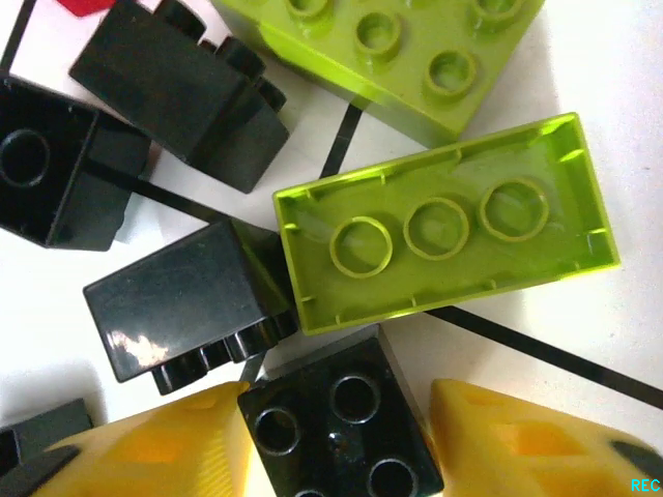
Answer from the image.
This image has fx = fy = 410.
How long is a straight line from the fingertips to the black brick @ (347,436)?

1.8 cm

